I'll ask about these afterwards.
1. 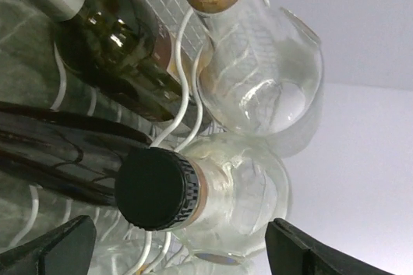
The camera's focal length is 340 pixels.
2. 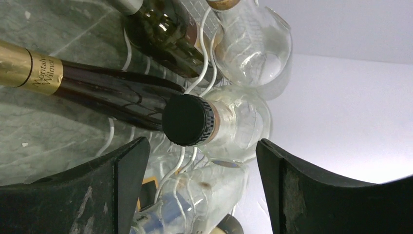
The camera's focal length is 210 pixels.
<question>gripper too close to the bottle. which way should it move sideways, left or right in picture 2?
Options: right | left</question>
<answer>right</answer>
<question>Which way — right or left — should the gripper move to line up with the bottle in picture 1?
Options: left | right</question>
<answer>left</answer>
